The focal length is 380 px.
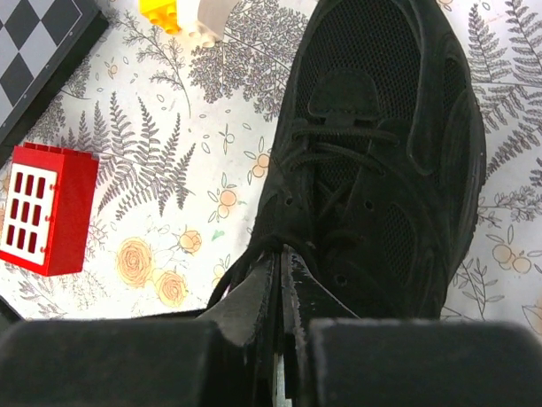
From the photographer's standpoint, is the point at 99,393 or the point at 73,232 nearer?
the point at 99,393

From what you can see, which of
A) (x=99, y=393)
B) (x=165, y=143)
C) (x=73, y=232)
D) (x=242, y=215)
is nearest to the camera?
(x=99, y=393)

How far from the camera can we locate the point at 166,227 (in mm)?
291

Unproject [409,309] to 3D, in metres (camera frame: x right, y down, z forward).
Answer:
(0.056, 0.043, 0.153)

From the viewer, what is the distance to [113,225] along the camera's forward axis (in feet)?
1.030

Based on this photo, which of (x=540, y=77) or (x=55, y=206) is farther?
(x=55, y=206)

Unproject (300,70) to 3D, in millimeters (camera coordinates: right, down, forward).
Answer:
(14, -62, 180)

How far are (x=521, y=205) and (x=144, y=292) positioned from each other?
10.18 inches

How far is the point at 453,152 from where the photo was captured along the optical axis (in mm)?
165

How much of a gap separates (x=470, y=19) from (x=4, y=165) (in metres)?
0.412

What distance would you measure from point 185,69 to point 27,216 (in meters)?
0.172

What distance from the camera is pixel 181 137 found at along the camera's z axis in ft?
0.945

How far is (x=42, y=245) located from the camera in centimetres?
30.1

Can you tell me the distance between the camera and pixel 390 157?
0.497 ft

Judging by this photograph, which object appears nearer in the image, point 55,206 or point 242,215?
point 242,215

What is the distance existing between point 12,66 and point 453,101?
367 millimetres

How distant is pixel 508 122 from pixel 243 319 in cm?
18.8

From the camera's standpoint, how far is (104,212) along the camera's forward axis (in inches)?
12.56

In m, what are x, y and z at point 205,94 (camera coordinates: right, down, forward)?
(-0.048, -0.079, 0.281)

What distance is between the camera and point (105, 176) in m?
0.320

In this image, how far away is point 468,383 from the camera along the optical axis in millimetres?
30

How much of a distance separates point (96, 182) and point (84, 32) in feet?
0.395

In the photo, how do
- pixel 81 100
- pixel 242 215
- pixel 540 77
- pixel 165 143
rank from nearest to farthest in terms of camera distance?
pixel 540 77 → pixel 242 215 → pixel 165 143 → pixel 81 100
